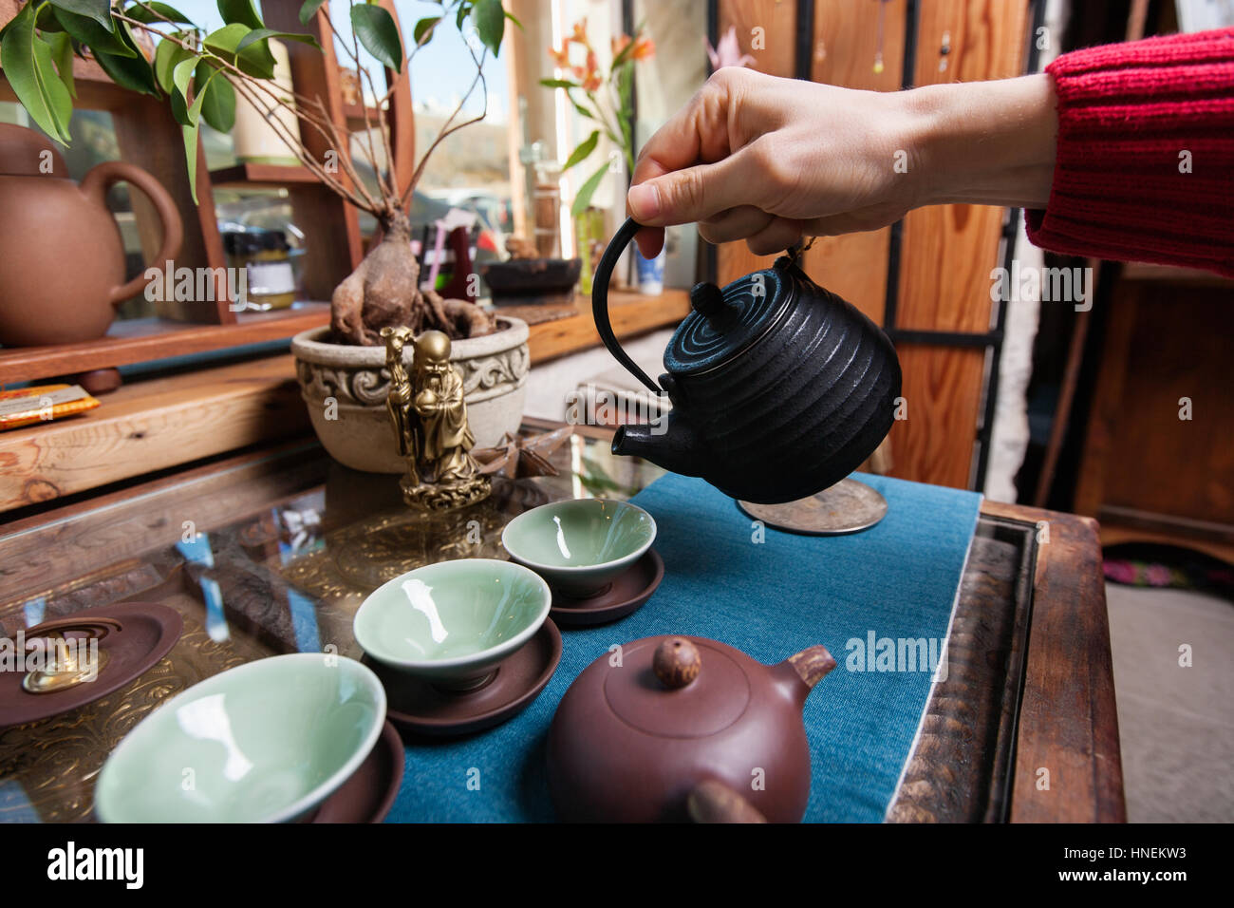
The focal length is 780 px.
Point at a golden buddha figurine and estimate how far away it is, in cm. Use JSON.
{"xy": [432, 424], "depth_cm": 45.2}
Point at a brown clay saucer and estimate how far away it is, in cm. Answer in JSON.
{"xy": [472, 705], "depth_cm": 32.1}
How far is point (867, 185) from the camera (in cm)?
41.2
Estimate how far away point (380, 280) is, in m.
0.54
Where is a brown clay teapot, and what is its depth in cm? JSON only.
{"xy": [683, 735], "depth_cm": 25.9}
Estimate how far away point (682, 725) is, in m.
0.26
